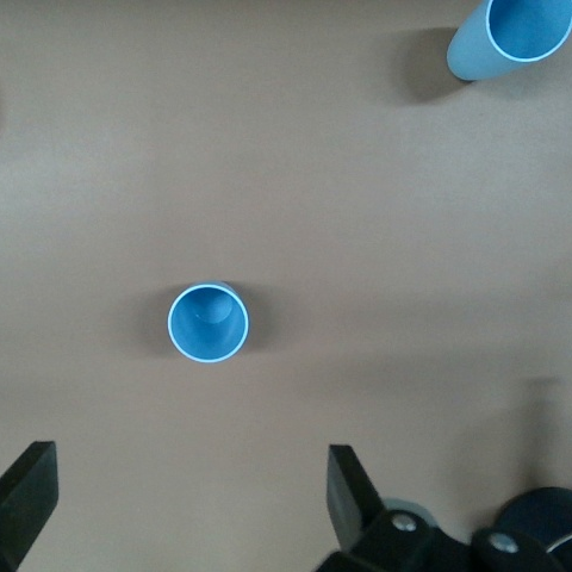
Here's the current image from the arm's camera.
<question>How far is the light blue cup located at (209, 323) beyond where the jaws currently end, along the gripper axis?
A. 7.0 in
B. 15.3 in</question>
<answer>B</answer>
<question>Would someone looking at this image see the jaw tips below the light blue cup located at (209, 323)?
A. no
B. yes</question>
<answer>B</answer>
